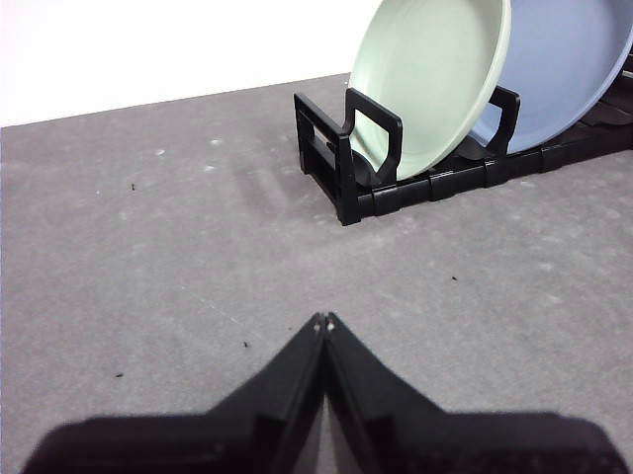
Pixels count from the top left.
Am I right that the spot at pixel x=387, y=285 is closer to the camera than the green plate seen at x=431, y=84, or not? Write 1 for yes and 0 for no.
1

